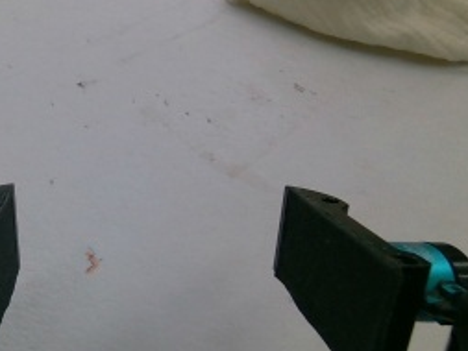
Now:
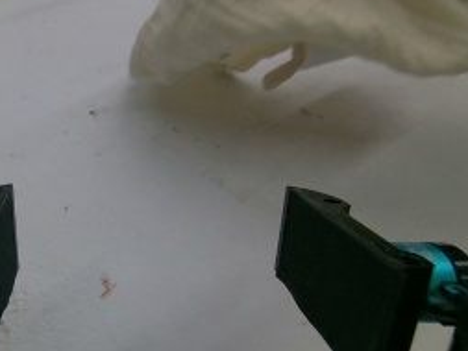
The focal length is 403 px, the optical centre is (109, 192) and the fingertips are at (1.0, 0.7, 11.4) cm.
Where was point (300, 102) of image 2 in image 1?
[293, 77]
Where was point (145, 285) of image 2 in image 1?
[131, 260]
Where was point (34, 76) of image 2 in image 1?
[20, 45]
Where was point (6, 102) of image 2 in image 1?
out of view
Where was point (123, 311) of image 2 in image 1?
[108, 286]
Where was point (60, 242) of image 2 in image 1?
[45, 216]
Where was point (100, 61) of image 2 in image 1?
[90, 32]
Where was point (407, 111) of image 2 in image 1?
[401, 89]
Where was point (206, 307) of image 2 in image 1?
[194, 284]
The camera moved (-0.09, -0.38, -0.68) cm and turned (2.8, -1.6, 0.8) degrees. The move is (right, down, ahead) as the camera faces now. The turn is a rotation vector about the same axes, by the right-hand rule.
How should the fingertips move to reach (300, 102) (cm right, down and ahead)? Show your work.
In image 1: (293, 77)
Lens distortion: small
With the camera's turn undone = (293, 77) rotated by (-2.8, 1.6, -0.8) degrees = (303, 94)
Disparity in y = 94 - 102 = -8 px, too small to triangulate
Estimated depth ~ 28.4 cm
Right of the camera ~ 13.6 cm
Down from the camera ~ -6.4 cm
Offset = (right, down, depth) - fingertips = (13.6, -6.4, 28.4) - (1.0, 0.7, 11.4) = (12.6, -7.1, 17.0) cm
Between the fingers? no
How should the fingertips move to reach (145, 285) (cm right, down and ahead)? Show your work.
In image 1: (131, 260)
Lens distortion: small
With the camera's turn undone = (131, 260) rotated by (-2.8, 1.6, -0.8) degrees = (144, 280)
Disparity in y = 280 - 285 = -5 px, too small to triangulate
Estimated depth ~ 18.9 cm
Right of the camera = (x - centre x) * depth / focal length = (145 - 109) * 18.9 / 403 = 1.7 cm
Down from the camera = (y - centre y) * depth / focal length = (285 - 192) * 18.9 / 403 = 4.4 cm
Offset = (right, down, depth) - fingertips = (1.7, 4.4, 18.9) - (1.0, 0.7, 11.4) = (0.7, 3.7, 7.5) cm
Between the fingers? no
